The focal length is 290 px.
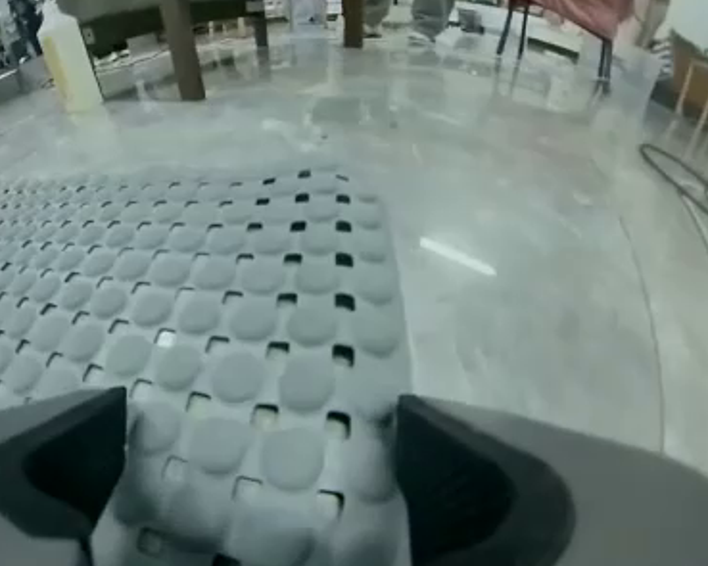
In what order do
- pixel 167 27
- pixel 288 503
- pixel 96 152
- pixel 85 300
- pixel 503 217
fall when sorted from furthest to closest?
pixel 167 27, pixel 96 152, pixel 503 217, pixel 85 300, pixel 288 503

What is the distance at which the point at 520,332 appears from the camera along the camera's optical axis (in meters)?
0.150

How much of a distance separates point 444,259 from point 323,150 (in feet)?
0.520

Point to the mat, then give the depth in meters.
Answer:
[156, 279], 0.137 meters

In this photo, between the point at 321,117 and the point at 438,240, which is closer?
the point at 438,240

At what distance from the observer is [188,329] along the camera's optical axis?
122 millimetres

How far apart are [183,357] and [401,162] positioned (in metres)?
0.235

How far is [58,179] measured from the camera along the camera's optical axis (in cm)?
19.8

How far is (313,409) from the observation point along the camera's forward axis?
111mm

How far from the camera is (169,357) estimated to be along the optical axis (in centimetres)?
11.2

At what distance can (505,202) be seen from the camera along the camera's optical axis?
0.230 metres

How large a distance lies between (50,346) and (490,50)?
1.841 meters

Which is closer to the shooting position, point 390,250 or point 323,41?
point 390,250

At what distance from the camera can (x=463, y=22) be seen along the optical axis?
2.990 m

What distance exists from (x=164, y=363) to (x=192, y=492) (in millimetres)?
57

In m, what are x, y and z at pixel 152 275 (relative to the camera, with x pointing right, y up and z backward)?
(-0.113, 0.003, -0.138)

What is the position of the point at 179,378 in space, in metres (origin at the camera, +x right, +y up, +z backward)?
(-0.072, -0.044, -0.107)

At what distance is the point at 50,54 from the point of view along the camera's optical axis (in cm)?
27.0
